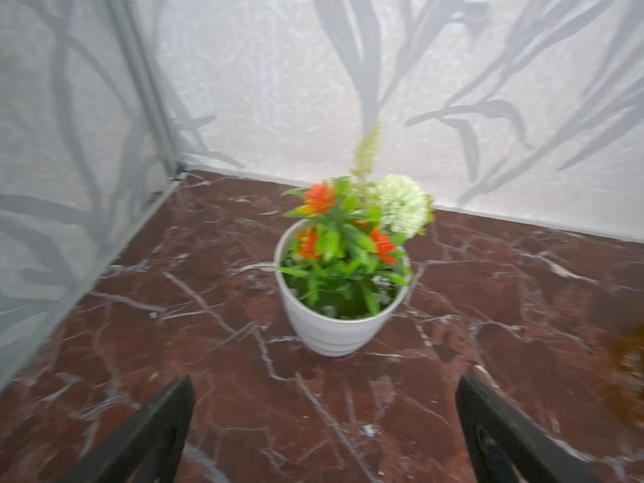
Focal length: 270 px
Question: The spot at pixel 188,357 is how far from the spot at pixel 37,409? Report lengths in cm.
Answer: Straight line: 13.5 centimeters.

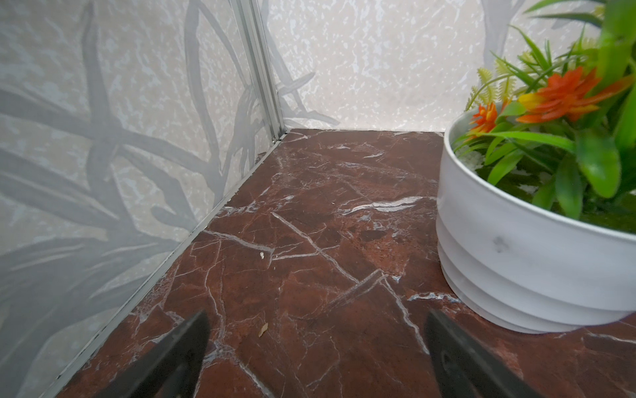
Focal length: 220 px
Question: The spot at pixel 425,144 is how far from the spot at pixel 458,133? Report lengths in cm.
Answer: Straight line: 21.5 centimeters.

